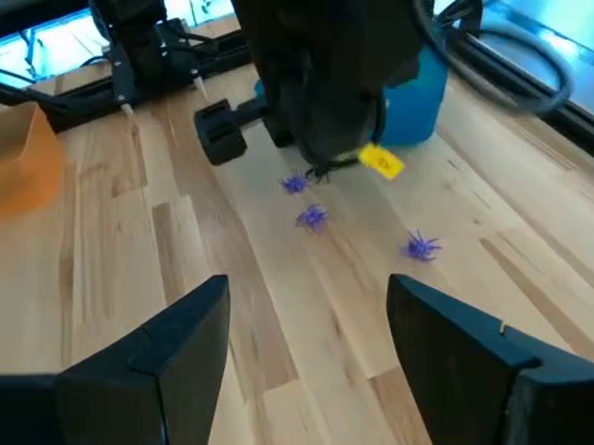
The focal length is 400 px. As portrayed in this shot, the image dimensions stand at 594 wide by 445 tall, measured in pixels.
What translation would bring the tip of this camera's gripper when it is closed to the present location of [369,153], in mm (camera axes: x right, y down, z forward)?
(46, -67, 179)

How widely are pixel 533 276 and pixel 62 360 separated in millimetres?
386

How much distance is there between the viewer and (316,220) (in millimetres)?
378

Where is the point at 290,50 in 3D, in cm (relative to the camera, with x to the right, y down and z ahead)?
(-0.5, -11.5, 26.7)

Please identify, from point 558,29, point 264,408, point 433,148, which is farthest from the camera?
point 558,29

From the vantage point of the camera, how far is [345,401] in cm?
27.7

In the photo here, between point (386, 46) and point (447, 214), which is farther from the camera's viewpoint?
point (447, 214)

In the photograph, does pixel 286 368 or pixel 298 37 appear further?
pixel 286 368

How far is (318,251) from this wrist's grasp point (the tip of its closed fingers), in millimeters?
249

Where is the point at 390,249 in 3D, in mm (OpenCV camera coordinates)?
(79, 23, 349)

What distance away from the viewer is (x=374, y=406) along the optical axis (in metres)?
0.27

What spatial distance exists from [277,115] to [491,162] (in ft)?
0.71

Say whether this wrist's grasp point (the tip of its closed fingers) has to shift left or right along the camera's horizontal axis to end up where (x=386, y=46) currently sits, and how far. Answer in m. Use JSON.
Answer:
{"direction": "right", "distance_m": 0.042}

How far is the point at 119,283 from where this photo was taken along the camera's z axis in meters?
0.37

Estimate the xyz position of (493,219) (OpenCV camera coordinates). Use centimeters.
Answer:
(16.7, -0.3, 35.1)

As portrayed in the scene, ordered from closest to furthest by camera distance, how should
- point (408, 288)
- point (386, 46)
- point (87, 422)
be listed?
point (87, 422) → point (408, 288) → point (386, 46)

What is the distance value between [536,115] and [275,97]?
285 mm

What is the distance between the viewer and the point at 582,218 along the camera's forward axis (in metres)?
0.34

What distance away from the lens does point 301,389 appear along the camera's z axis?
286 mm

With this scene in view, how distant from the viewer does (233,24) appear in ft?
2.15

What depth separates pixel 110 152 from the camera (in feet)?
1.65

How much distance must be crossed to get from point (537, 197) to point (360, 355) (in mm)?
212

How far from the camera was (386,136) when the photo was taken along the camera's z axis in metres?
0.41

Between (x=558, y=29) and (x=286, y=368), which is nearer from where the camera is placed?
(x=286, y=368)

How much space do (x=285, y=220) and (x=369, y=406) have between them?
0.18 meters

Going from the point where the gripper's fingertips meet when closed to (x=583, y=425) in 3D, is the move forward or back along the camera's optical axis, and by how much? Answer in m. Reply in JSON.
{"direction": "back", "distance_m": 0.061}

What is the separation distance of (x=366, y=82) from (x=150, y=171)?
1.059 feet
